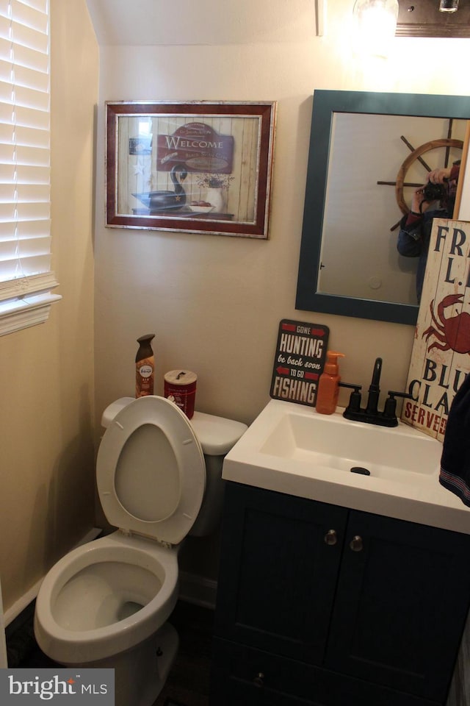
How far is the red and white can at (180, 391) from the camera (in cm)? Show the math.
Edge pixels: (189, 371), (189, 419)
Real span ≈ 15.3 cm
Span in the image = 419 − 371 = 48 px
Focal length ≈ 570 px
Distance from the camera = focal length × real span ÷ span in the image = 570 × 15.3 ÷ 48 = 181.7 cm
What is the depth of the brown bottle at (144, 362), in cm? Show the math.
Edge pixels: (144, 335), (144, 396)
Real span ≈ 20.0 cm
Span in the image = 396 − 335 = 61 px
Distance from the camera = focal length × real span ÷ span in the image = 570 × 20.0 ÷ 61 = 186.9 cm
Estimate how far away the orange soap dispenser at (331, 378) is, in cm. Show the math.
Edge pixels: (333, 351), (324, 415)
Real span ≈ 19.3 cm
Span in the image = √((333 − 324)² + (415 − 351)²) = 65 px
Distance from the camera = focal length × real span ÷ span in the image = 570 × 19.3 ÷ 65 = 169.2 cm
